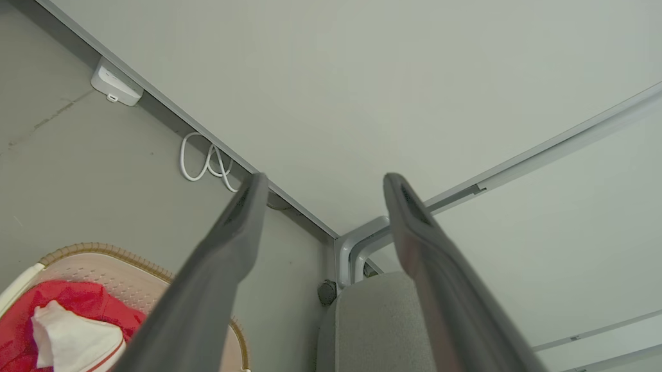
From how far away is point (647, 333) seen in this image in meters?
1.195

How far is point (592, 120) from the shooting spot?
2.222ft

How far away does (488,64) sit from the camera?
0.594 metres

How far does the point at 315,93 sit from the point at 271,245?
41.0 centimetres

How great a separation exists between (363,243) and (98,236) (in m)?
0.692

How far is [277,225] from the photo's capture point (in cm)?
87.9

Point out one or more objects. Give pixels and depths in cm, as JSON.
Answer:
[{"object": "seat", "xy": [369, 337], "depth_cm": 62.3}, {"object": "clothing", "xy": [3, 349], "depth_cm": 31.3}, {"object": "basket", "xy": [99, 251], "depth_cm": 36.7}]

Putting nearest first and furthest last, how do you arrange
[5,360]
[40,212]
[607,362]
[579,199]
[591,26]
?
1. [5,360]
2. [40,212]
3. [591,26]
4. [579,199]
5. [607,362]

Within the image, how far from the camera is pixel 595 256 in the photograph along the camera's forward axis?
1002mm

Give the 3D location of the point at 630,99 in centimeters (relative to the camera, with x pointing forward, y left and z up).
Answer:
(63.6, -65.6, 18.7)

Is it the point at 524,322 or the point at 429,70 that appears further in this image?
the point at 524,322

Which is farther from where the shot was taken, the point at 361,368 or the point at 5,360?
the point at 361,368

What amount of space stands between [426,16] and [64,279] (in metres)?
0.669

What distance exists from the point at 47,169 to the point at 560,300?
5.167 feet

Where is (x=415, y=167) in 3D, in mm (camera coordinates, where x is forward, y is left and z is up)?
(776, -211, 47)

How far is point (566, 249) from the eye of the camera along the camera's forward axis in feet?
3.224

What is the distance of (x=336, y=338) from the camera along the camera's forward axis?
0.672 meters

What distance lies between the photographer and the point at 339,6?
52.8cm
